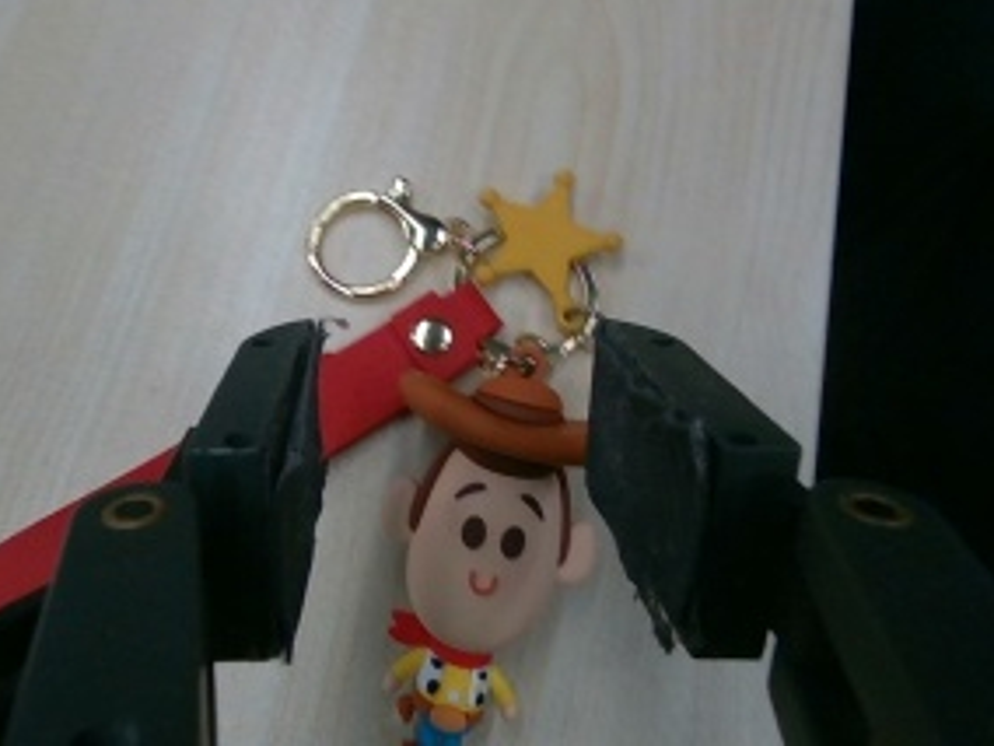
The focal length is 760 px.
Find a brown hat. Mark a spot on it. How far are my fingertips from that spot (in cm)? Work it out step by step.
Where the fingertips would meet: at (460, 376), depth ≈ 11.4 cm
Brown hat: at (505, 422), depth ≈ 12.0 cm
Ahead = object depth - fingertip depth = 12.0 - 11.4 = 0.6 cm
Right of the fingertips ≈ 0.8 cm
Down from the fingertips ≈ 0.8 cm
Total distance = √(ahead² + right² + down²) = √(0.6² + 0.8² + 0.8²) = 1.3 cm
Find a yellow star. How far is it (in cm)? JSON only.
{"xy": [547, 243], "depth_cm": 15.5}
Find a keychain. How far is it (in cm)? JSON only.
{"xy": [484, 527], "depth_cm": 12.1}
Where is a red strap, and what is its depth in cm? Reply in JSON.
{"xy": [12, 572], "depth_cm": 13.1}
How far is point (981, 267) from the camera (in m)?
0.186
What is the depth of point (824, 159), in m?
0.164
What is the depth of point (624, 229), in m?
0.160
